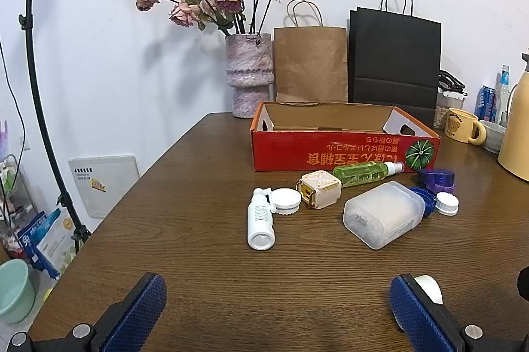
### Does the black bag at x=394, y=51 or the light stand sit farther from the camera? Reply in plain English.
That's the light stand.

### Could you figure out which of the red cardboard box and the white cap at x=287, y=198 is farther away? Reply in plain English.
The red cardboard box is farther.

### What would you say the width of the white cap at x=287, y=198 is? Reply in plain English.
Around 3.7 cm across.

